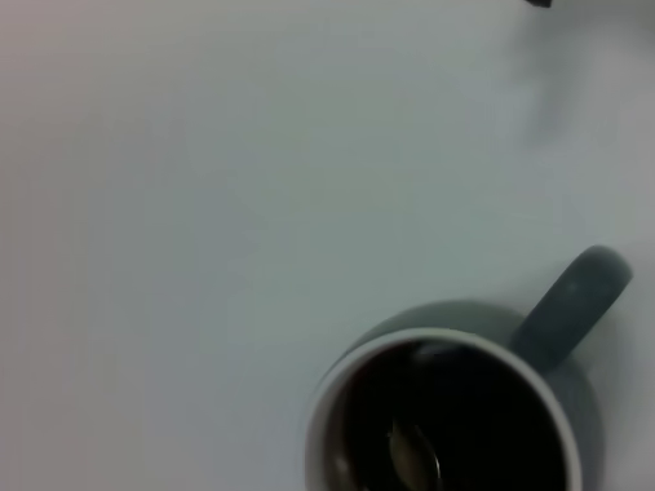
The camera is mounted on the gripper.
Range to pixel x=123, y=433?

approximately 34 centimetres

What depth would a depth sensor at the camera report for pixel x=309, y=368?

approximately 32 centimetres

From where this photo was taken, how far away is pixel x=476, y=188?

approximately 30 centimetres

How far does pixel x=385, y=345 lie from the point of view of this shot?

approximately 23 centimetres

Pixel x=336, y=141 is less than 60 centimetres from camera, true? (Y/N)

Y

